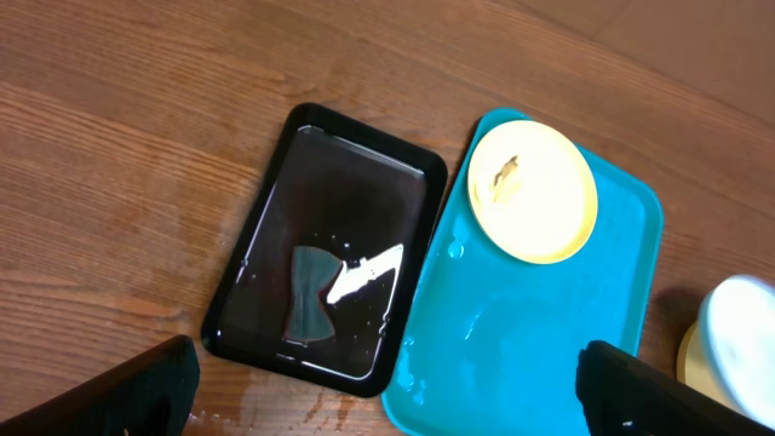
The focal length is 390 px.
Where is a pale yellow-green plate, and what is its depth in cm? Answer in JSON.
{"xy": [534, 191], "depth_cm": 51.9}
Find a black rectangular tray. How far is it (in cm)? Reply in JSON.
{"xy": [351, 168], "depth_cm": 45.9}
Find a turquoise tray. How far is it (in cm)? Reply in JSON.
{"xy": [570, 339], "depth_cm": 49.0}
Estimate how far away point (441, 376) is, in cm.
43.8
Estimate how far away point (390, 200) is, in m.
0.464
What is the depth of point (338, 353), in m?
0.413
